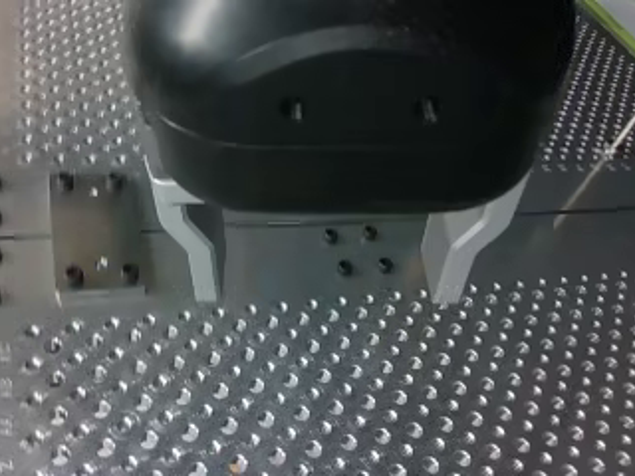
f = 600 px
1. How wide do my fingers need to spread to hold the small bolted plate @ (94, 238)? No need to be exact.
About 5 cm, judging by the image.
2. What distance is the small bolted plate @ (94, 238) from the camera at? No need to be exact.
I'd estimate 36 cm.
